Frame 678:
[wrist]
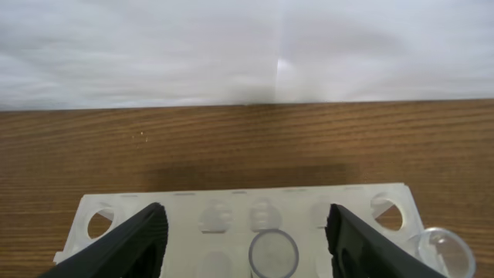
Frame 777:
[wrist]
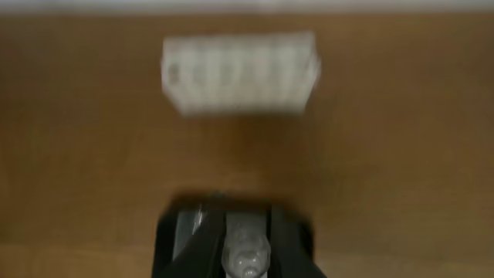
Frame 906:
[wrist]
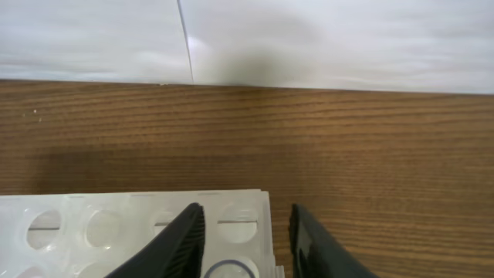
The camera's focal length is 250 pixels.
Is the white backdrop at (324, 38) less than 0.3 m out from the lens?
Yes
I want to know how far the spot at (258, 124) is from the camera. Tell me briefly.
Depth: 0.250 m.
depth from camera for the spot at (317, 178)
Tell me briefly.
0.228 m or so.
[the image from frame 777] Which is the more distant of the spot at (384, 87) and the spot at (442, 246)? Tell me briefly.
The spot at (384, 87) is the more distant one.
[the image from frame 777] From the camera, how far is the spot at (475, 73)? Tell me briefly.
0.379 m from the camera.
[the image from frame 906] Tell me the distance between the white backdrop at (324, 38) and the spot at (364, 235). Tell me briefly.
Approximately 0.170 m.
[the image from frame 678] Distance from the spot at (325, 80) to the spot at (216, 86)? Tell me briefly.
0.114 m
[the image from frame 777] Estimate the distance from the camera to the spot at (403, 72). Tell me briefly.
0.386 m or so.
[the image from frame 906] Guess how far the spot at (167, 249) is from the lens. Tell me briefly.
Estimated at 0.069 m.
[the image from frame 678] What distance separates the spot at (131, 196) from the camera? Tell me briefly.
0.145 m, roughly.
